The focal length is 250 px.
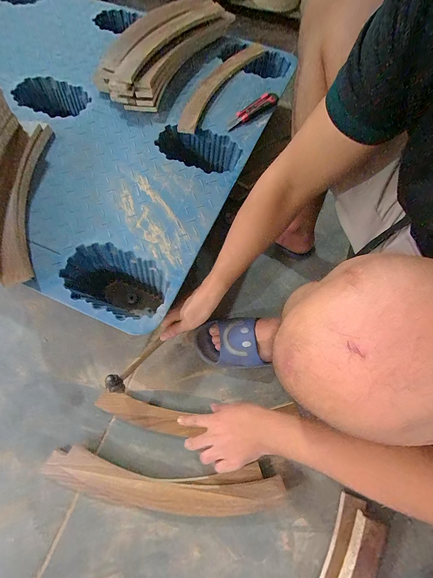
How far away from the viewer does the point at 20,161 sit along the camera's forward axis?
0.601m

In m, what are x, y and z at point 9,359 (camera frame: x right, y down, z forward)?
(-0.496, 0.169, 0.601)

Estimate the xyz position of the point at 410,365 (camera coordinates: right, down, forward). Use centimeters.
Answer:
(9.7, 3.8, 12.5)

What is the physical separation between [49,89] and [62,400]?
895mm

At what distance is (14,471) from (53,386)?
6.66 inches

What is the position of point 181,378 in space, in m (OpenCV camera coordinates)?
(-0.083, 0.211, 0.594)

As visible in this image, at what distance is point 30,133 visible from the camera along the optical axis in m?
0.620

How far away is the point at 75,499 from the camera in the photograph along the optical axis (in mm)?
506

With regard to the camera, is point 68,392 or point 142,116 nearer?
point 68,392

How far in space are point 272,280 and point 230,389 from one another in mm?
303

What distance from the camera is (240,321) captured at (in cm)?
58.7

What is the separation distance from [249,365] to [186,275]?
0.826 ft

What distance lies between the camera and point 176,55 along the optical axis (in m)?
0.715

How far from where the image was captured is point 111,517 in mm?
498

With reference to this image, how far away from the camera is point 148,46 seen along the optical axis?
2.226 feet

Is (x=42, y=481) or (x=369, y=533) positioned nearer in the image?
(x=369, y=533)

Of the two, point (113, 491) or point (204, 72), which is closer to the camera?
point (113, 491)

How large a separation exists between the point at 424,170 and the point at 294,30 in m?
1.069

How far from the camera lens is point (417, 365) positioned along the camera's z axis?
0.405 ft

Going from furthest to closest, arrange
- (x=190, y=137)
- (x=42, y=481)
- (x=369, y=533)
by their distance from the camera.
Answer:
(x=190, y=137), (x=42, y=481), (x=369, y=533)

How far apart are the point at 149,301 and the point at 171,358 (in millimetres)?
157

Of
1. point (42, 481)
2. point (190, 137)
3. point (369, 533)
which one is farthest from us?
point (190, 137)

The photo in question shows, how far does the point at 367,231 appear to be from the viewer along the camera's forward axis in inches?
17.89
